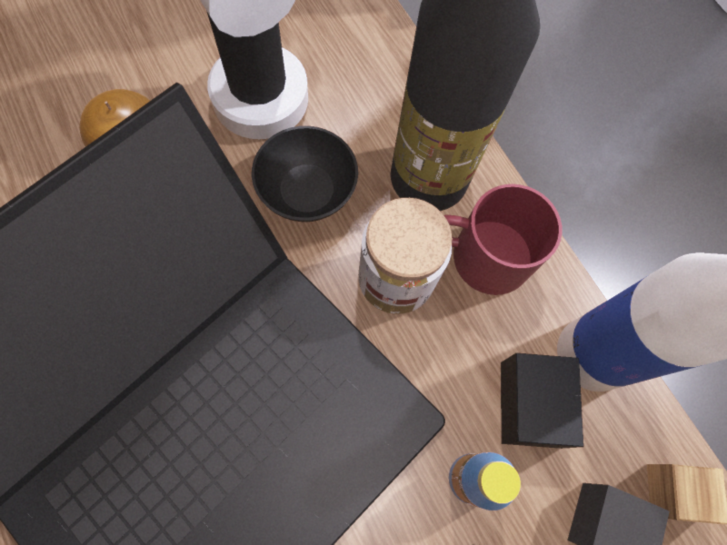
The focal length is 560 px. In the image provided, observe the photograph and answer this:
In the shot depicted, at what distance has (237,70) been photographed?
1.808 feet

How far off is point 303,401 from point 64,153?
0.381 meters

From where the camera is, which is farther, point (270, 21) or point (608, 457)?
point (608, 457)

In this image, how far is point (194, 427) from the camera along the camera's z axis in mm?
512

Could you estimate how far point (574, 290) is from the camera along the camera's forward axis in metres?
0.585

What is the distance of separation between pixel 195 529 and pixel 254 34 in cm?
43.5

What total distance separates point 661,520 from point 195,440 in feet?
1.337

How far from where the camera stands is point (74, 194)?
399mm

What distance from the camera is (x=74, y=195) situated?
39.8 cm

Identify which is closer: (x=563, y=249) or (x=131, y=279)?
(x=131, y=279)

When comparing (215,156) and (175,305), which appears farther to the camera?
(175,305)

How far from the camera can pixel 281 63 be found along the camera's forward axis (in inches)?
22.57

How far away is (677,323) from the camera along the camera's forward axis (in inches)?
14.75

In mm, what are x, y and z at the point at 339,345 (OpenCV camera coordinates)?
(-23, 71, 544)

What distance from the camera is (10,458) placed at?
468 mm

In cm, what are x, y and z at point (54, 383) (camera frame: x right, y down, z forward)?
(-25.6, 9.2, 46.1)

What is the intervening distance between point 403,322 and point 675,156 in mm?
1196
